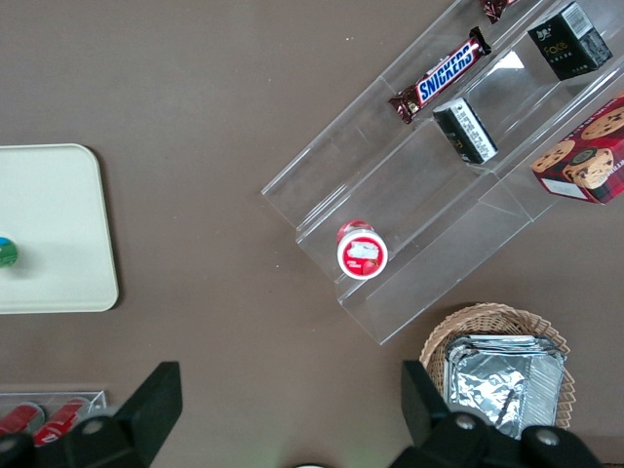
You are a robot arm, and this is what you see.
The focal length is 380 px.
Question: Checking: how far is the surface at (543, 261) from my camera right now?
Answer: around 23 inches

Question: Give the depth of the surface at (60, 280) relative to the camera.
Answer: around 24 inches

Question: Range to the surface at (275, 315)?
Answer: around 24 inches

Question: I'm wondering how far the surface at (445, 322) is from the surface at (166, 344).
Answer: around 18 inches

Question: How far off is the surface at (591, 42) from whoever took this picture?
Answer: around 15 inches

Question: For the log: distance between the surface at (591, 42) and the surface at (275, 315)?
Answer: around 21 inches

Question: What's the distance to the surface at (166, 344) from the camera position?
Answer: around 25 inches

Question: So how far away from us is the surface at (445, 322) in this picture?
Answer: around 23 inches

